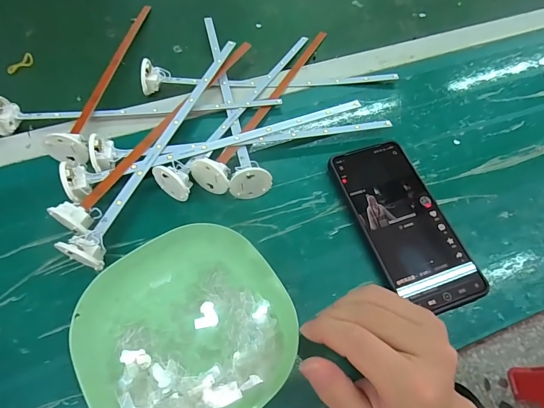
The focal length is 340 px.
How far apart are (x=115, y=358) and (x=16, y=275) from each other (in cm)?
12.1

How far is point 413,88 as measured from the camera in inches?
15.85

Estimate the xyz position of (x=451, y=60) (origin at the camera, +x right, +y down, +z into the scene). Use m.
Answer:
(0.229, -0.184, 0.434)

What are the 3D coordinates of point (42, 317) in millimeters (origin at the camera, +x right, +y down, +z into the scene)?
(-180, 89, 270)

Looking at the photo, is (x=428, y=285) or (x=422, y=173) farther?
(x=422, y=173)

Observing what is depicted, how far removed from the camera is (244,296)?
273 mm

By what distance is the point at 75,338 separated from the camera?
0.24 metres

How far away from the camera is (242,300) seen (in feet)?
0.89

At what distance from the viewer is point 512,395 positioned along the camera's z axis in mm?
904

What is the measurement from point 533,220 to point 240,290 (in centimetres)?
28.0

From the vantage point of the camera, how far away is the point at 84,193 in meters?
0.30

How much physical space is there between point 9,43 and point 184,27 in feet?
0.75

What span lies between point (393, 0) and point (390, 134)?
0.29 meters

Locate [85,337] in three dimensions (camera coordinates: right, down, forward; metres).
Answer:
(-0.131, 0.094, 0.241)

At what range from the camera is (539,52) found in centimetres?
44.1

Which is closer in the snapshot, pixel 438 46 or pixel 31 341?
pixel 31 341

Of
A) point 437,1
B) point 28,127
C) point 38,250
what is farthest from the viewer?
point 437,1

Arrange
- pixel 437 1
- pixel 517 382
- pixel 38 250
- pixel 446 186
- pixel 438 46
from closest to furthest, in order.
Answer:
1. pixel 38 250
2. pixel 446 186
3. pixel 438 46
4. pixel 437 1
5. pixel 517 382

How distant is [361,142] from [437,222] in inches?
4.46

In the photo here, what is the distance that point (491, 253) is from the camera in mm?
300

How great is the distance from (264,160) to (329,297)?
151 mm

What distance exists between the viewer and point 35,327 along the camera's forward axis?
266 mm

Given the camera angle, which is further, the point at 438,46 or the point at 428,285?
the point at 438,46
